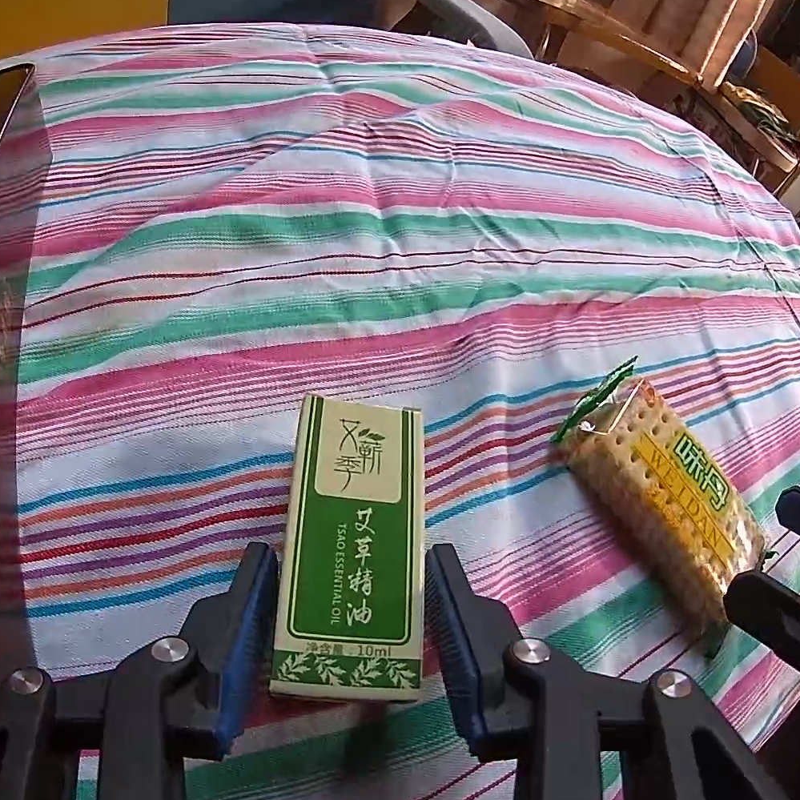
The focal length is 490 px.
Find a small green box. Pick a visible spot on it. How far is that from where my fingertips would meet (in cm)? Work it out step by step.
Where the fingertips would meet: pixel (348, 555), depth ≈ 13.1 cm
Small green box: pixel (348, 621), depth ≈ 9.7 cm
Forward = object depth - fingertip depth = 9.7 - 13.1 = -3.4 cm
Right of the fingertips ≈ 0.0 cm
Down from the fingertips ≈ 0.6 cm
Distance = √(forward² + right² + down²) = √((-3.4)² + 0.0² + 0.6²) = 3.5 cm
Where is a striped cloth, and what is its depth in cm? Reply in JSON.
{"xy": [272, 215], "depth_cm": 18.5}
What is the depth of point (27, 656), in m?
0.097
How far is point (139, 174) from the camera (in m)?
0.189
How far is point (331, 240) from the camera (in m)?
0.187
